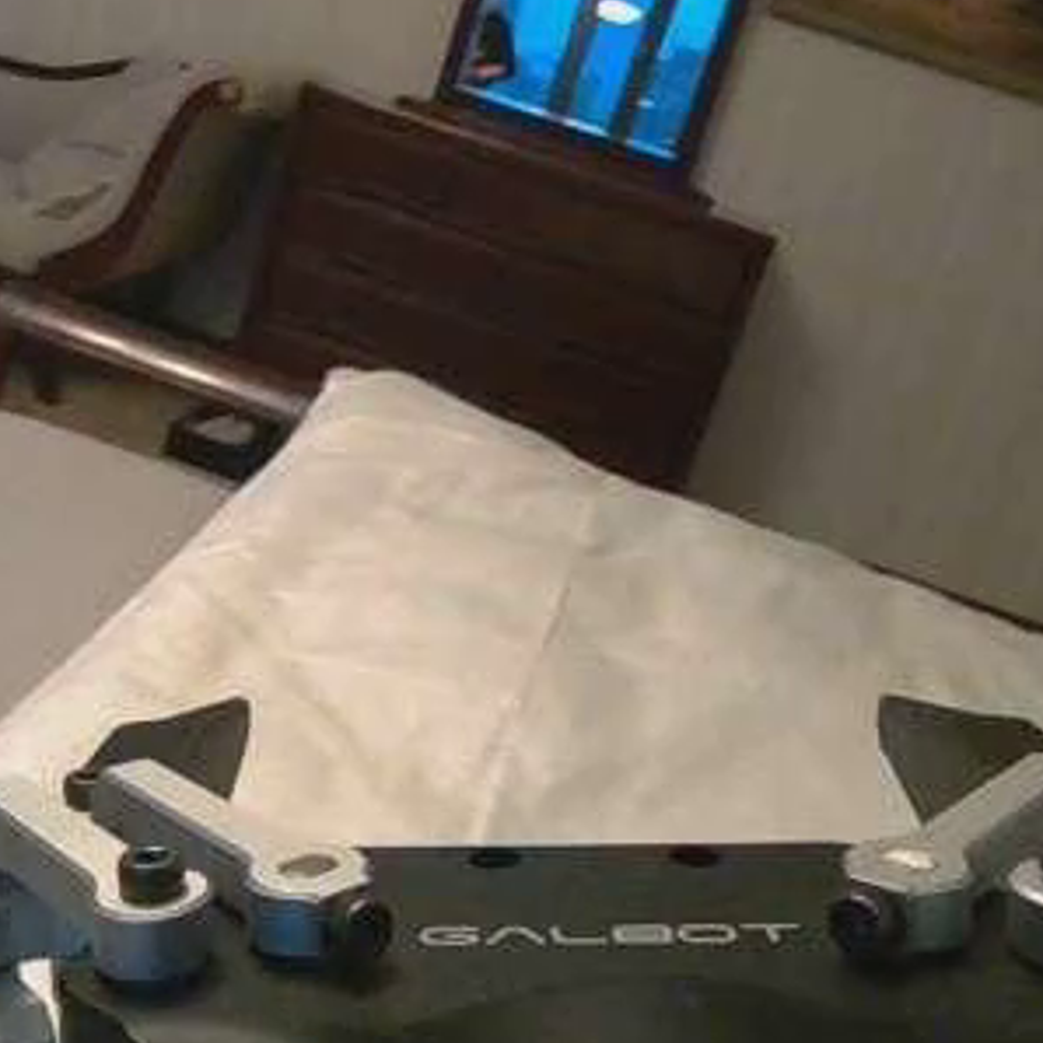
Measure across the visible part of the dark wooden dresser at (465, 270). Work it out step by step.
Actual size ≈ 111.9 cm
Opposite edges: (273, 211), (728, 351)
Size in pixels = √((728 − 273)² + (351 − 211)²) = 476 px
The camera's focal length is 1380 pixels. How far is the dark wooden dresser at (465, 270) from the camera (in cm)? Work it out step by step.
Distance = focal length × actual size / size in pixels = 1380 × 111.9 / 476 = 324.4 cm
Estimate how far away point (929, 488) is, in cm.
372.4
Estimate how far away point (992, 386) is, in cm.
365.0
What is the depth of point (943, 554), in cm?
375.3
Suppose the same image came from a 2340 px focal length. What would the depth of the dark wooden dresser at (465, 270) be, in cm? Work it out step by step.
Distance = focal length × actual size / size in pixels = 2340 × 111.9 / 476 = 550.1 cm
